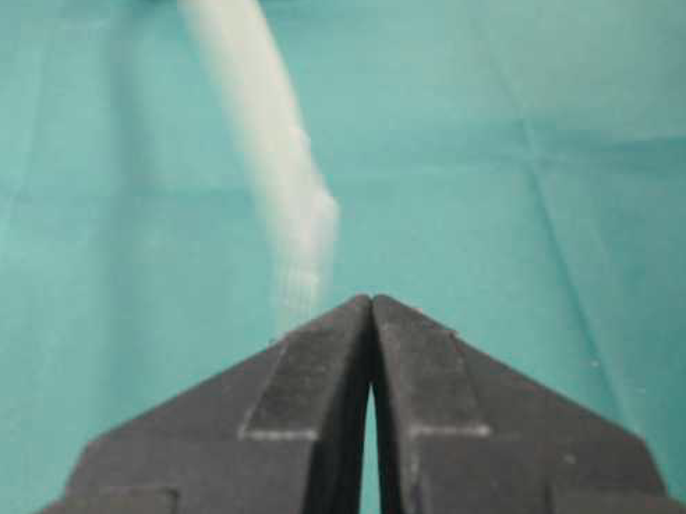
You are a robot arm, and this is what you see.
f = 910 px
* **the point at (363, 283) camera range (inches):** 14.6
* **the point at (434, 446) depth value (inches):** 3.2
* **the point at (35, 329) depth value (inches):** 14.3
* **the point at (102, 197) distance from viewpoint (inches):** 16.4
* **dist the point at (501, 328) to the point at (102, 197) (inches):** 7.5
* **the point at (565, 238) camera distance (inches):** 15.2
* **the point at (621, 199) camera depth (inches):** 15.8
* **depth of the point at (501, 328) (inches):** 13.9
